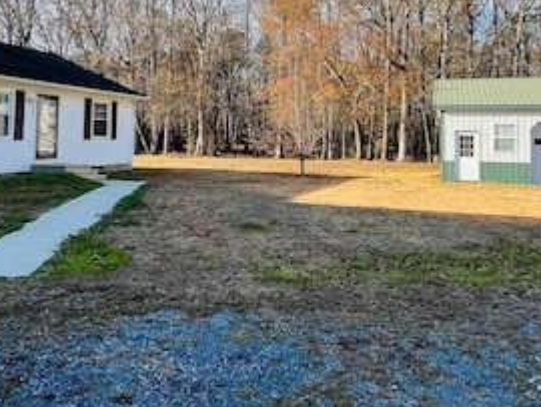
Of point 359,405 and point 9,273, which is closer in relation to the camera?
point 359,405

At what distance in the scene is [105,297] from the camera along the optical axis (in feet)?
16.0

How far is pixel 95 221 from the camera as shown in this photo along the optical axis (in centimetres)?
840

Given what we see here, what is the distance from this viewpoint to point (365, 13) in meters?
24.8

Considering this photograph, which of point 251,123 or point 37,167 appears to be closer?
point 37,167

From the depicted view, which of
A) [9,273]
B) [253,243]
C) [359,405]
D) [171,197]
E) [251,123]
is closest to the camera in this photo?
[359,405]

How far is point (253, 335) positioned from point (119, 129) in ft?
47.4

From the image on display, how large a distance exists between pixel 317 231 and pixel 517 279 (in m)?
3.19

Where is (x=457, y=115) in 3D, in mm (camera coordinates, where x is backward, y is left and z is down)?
(-16664, -6001, -2886)

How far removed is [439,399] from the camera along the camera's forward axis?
3.12 m

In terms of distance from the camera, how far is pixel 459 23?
84.7 feet

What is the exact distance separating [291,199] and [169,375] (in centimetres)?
889

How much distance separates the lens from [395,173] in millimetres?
20207

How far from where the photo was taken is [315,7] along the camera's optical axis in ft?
78.9

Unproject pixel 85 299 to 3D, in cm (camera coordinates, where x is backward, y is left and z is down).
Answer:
(-479, 153, 75)

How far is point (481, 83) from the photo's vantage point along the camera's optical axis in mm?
17992

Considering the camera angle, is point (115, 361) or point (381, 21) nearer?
point (115, 361)

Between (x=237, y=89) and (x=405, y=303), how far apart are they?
2755cm

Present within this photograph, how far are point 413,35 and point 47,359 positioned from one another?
2501 centimetres

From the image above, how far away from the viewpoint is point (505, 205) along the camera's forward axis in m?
11.6

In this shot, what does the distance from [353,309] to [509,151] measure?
13.7 meters

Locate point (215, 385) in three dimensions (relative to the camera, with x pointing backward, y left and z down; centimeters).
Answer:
(-326, 29, 98)

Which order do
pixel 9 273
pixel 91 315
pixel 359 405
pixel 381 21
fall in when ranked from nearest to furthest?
1. pixel 359 405
2. pixel 91 315
3. pixel 9 273
4. pixel 381 21
